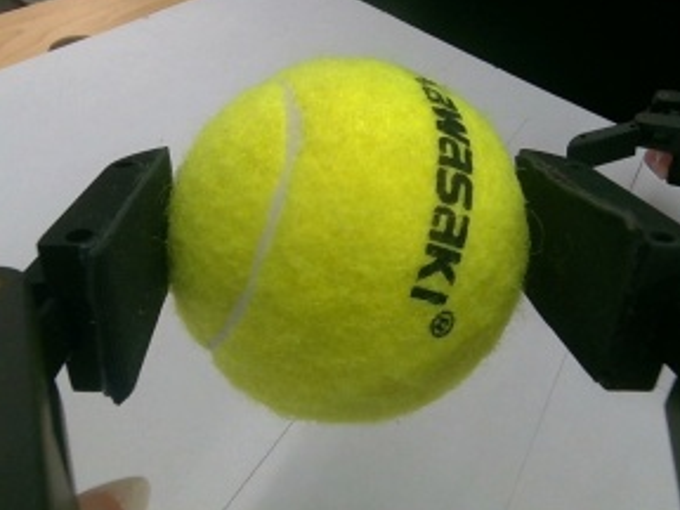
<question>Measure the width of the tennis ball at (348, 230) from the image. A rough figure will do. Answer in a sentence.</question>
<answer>The tennis ball at (348, 230) has a width of 0.06 metres.</answer>
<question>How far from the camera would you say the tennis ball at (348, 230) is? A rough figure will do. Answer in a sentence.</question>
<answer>The range from the camera to the tennis ball at (348, 230) is 0.07 metres.</answer>
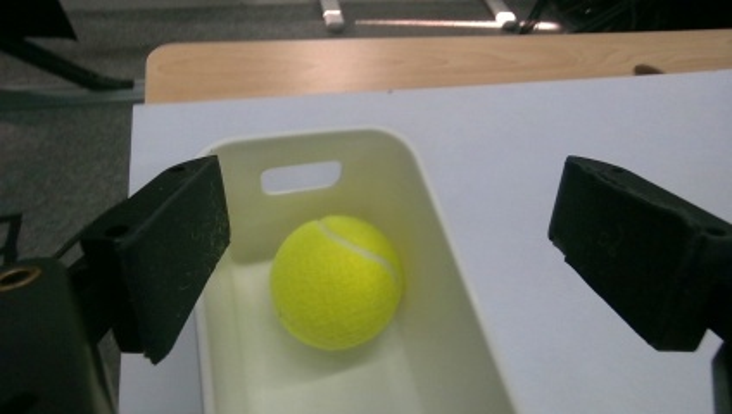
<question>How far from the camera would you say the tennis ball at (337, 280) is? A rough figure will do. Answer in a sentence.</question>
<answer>The range from the camera to the tennis ball at (337, 280) is 0.17 metres.</answer>
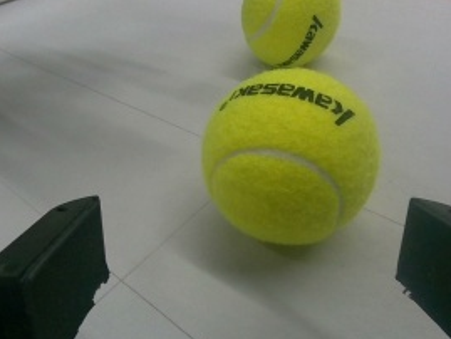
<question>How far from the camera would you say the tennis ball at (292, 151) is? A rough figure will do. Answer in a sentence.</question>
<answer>The range from the camera to the tennis ball at (292, 151) is 0.11 metres.</answer>
